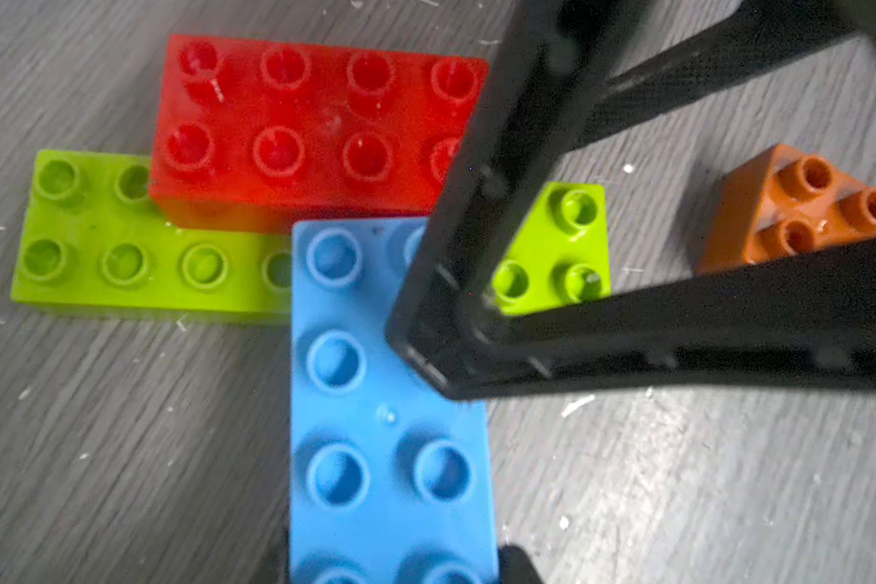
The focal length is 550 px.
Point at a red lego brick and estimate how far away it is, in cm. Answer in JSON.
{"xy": [298, 132], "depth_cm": 10.7}
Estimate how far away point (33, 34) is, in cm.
14.6
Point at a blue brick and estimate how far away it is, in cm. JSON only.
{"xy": [391, 468], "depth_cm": 8.4}
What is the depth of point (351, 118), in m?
0.110
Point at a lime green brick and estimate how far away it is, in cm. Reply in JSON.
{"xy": [105, 259], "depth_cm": 11.3}
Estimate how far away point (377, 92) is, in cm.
10.6
